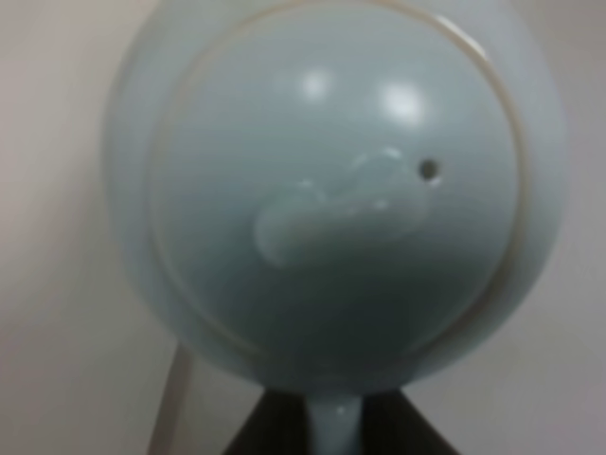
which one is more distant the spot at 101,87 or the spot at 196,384 the spot at 196,384
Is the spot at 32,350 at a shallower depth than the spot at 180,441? yes
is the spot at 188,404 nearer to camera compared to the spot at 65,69 no
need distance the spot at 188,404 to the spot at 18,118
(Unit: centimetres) approximately 14.0 cm
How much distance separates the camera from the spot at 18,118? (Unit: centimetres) approximately 16.9 cm
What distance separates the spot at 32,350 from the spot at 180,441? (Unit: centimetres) approximately 9.1 cm
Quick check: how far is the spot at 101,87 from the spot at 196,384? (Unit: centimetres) approximately 13.2 cm
